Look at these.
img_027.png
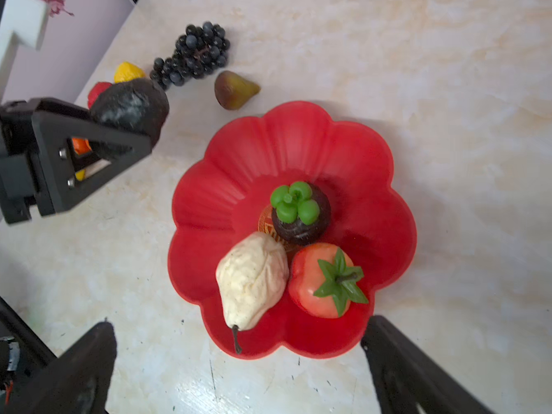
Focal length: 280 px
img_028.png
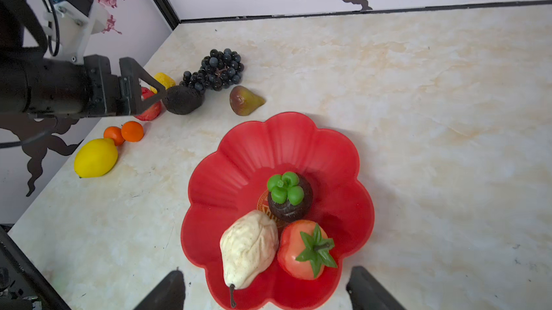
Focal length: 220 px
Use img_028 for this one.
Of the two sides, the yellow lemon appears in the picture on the left.
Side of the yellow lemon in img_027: left.
